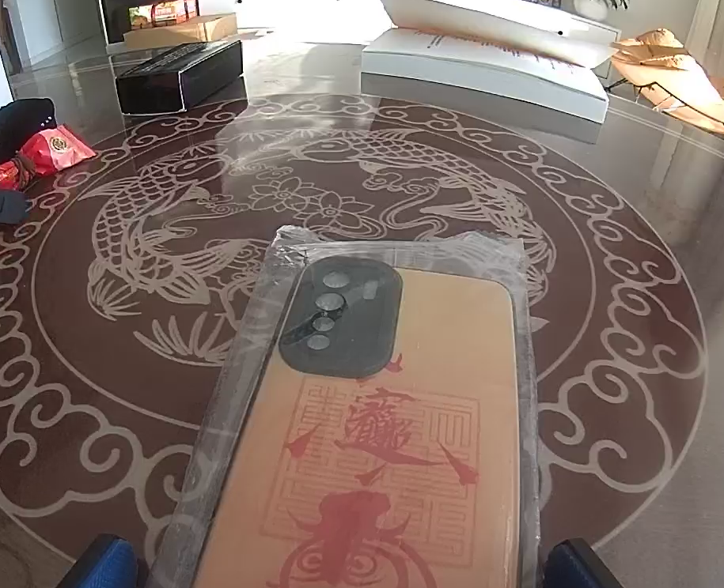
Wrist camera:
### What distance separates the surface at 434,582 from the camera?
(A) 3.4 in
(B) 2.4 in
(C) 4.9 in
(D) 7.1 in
A

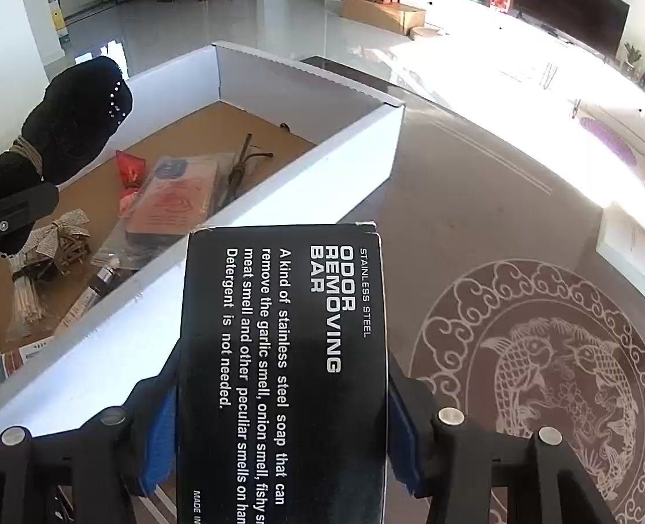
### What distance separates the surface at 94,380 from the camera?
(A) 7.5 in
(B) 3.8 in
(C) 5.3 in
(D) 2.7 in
A

